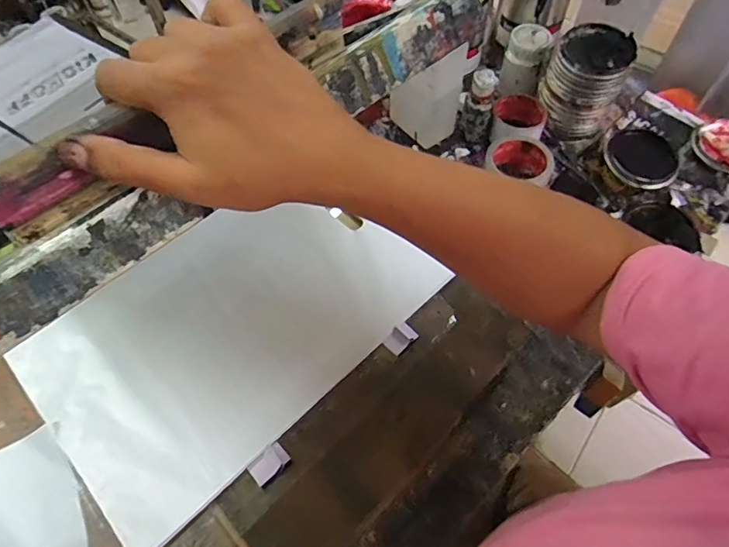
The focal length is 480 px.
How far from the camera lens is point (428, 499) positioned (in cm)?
52.0

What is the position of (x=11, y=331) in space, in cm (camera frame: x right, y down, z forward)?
(-18.0, 3.0, 25.1)

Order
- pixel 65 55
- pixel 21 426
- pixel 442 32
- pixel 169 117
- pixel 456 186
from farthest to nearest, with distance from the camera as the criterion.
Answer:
pixel 65 55
pixel 21 426
pixel 442 32
pixel 456 186
pixel 169 117

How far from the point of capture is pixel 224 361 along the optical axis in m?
0.614

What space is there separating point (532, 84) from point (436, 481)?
58.7 cm

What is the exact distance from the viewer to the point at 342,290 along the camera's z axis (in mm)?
644

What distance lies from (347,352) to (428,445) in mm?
150

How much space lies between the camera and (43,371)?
1.981 ft

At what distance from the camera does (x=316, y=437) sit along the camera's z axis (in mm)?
561

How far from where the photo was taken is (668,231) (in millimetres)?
694

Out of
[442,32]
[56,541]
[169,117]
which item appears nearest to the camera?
[169,117]

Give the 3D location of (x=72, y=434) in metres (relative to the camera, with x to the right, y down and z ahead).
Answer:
(-0.331, 0.183, 0.558)

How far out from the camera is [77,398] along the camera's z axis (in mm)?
582

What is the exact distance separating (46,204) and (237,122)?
0.379 feet

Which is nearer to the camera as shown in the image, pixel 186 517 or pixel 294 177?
pixel 294 177

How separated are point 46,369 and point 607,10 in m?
0.916

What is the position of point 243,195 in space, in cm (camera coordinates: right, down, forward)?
(-6.7, -4.3, 27.1)

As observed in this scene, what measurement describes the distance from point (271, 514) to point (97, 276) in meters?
0.362

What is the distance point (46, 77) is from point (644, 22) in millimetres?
1642

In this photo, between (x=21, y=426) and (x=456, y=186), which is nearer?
(x=456, y=186)

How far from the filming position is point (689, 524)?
25.0 cm

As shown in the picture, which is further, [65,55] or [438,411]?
[65,55]

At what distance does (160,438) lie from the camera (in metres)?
0.553
